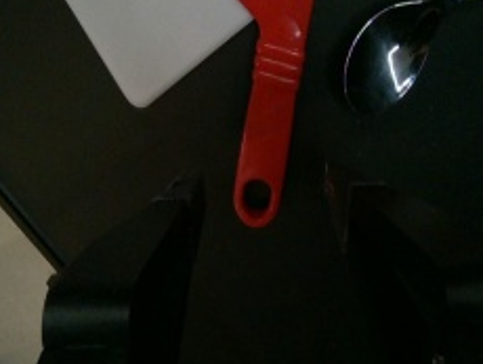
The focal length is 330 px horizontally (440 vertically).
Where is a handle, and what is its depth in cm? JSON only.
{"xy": [276, 70], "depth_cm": 14.2}
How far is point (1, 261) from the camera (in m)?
0.206
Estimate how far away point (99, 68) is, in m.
0.157
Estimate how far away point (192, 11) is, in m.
0.143
